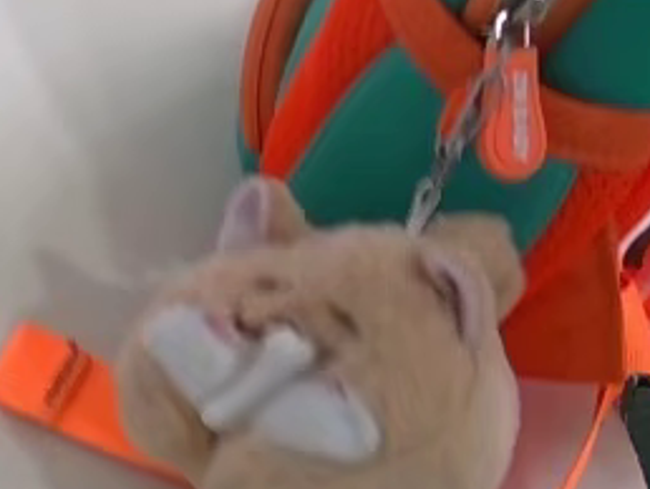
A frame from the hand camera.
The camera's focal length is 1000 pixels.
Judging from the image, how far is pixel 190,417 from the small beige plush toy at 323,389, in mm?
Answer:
25 mm
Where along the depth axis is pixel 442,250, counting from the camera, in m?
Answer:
0.164 m
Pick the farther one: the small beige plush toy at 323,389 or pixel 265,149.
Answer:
pixel 265,149
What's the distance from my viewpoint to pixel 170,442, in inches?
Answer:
6.5 in
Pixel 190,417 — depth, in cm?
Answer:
16.2 cm
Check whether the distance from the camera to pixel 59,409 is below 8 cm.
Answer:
no
